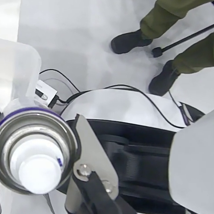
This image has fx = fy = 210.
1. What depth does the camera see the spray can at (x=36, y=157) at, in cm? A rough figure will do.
8 cm
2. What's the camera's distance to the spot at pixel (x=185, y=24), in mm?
1576 mm
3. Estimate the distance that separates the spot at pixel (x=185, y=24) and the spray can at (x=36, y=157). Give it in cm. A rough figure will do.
167 cm
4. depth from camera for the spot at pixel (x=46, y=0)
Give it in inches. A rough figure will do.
47 in
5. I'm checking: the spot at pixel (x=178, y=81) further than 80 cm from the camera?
Yes
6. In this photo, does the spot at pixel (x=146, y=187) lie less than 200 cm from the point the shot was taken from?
Yes
